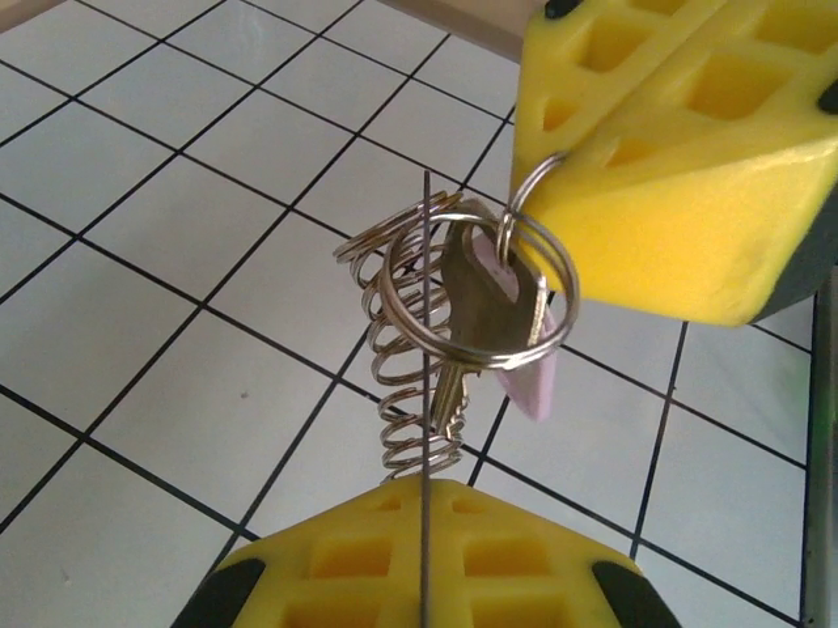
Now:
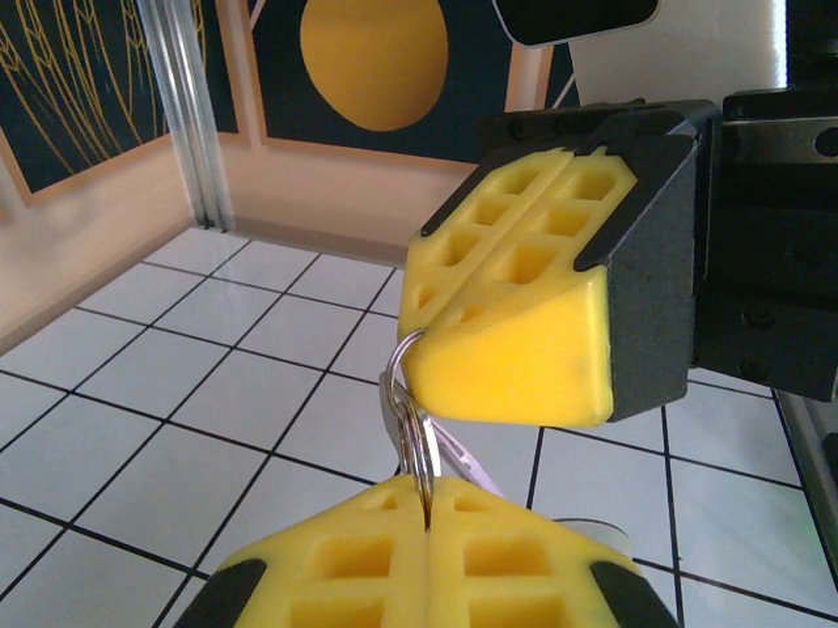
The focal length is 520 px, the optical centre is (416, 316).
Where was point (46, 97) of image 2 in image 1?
out of view
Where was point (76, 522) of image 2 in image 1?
[84, 236]
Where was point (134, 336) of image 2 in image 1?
[143, 50]
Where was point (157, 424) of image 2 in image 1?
[169, 154]
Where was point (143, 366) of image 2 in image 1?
[154, 87]
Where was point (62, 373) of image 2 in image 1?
[60, 75]
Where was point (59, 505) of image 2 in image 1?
[65, 216]
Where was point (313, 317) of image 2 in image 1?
[349, 71]
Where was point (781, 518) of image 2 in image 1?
[781, 375]
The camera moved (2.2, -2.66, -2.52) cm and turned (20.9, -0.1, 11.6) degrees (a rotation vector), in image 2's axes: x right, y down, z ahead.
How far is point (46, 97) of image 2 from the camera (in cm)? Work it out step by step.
In image 1: out of view, so can't triangulate
Estimated depth ≈ 50.9 cm
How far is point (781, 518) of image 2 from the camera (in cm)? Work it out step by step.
In image 1: (781, 375)
Lens distortion: small
Without the rotation = (781, 375) rotated by (-20.9, 0.1, -11.6) degrees = (840, 497)
Disparity in x = 840 - 781 = 59 px
Pixels from centre = 840 - 416 = 424 px
Depth = (focal length · move right - pixels from centre · move ahead) / disparity = (520 · 2.2 - 424 · (-2.52)) / 59 = (1144 - (-1068.48)) / 59 = 2212.48 / 59 = 37.5 cm
